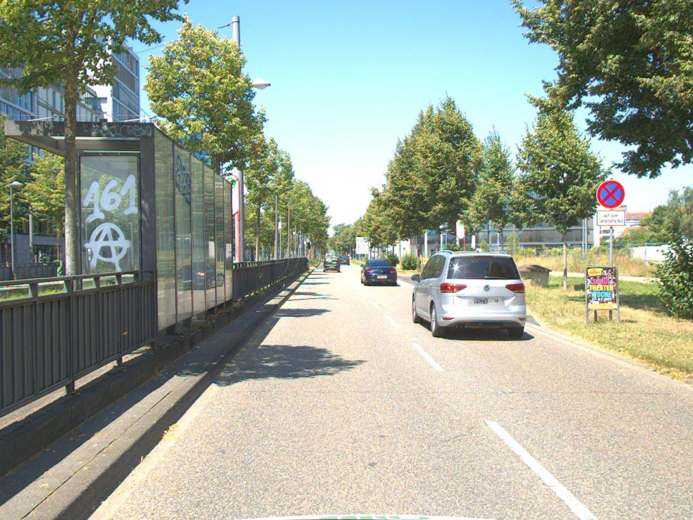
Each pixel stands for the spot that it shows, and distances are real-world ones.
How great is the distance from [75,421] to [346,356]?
598cm

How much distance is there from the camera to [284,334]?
14.2m

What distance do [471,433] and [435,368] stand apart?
356 centimetres

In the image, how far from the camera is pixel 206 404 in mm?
7437

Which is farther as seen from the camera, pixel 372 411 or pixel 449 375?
pixel 449 375

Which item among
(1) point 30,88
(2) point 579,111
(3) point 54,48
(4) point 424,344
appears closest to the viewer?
(3) point 54,48

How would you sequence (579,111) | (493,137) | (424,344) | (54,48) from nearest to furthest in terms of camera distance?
(54,48)
(424,344)
(579,111)
(493,137)

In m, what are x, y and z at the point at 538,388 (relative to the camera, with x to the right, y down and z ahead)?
(2.31, 1.47, 8.46)

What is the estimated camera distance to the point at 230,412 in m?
7.08

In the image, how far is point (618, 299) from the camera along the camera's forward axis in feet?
75.3

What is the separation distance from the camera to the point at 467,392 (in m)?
8.25

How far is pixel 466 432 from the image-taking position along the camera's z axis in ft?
20.8

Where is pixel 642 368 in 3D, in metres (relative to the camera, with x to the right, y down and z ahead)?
(4.29, 1.49, 10.19)

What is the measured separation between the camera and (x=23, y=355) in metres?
4.96

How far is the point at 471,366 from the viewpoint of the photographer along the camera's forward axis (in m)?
10.2

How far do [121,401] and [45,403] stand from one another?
112cm

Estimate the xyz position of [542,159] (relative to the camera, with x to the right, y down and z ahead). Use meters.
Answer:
(7.88, -3.83, 28.11)

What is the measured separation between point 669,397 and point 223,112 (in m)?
12.2

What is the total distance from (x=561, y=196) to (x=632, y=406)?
21459 millimetres

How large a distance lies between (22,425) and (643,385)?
23.8ft

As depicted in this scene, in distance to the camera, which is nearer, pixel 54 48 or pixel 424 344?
pixel 54 48

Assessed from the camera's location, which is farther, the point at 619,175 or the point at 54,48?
the point at 619,175

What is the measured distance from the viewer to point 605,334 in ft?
44.3
